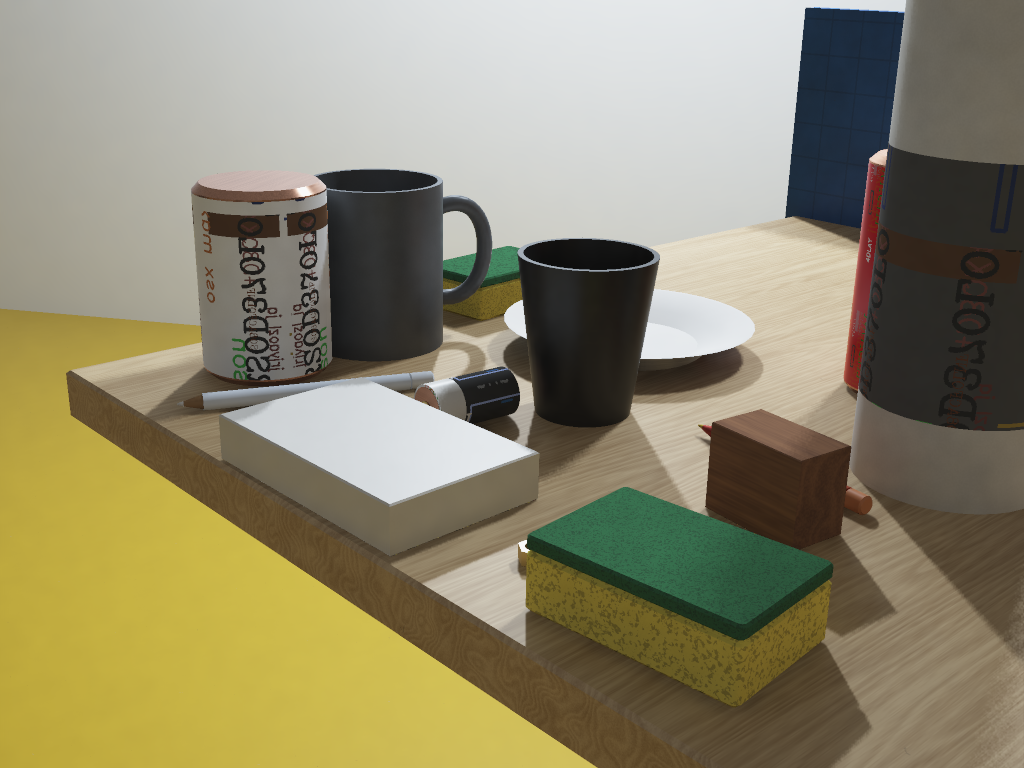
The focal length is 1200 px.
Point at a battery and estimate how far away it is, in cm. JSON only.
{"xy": [473, 395], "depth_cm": 60.8}
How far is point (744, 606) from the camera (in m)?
0.391
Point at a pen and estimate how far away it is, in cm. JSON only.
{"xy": [286, 390], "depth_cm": 64.5}
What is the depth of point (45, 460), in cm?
250.6
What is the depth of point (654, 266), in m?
0.602
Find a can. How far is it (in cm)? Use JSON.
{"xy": [263, 276], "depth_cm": 64.7}
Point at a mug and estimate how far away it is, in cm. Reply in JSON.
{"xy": [393, 261], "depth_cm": 69.9}
